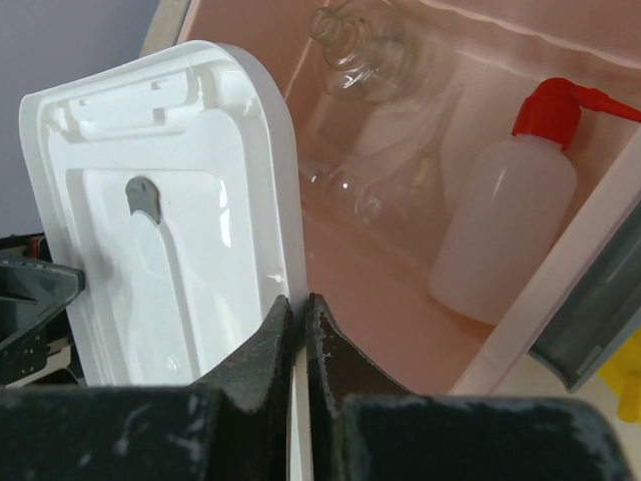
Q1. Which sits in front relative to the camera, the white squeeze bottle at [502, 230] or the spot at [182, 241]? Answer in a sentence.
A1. Measured from the camera, the closer of the white squeeze bottle at [502, 230] and the spot at [182, 241] is the spot at [182, 241].

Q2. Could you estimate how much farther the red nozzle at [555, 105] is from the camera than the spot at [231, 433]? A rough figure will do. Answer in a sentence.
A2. The range offset of the red nozzle at [555, 105] beyond the spot at [231, 433] is 209 mm.

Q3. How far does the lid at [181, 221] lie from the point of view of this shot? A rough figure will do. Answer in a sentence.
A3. Along the camera's viewing axis, the lid at [181, 221] is 185 mm out.

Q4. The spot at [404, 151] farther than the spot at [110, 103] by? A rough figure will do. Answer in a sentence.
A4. Behind the spot at [110, 103], at a greater camera distance, sits the spot at [404, 151], by 165 mm.

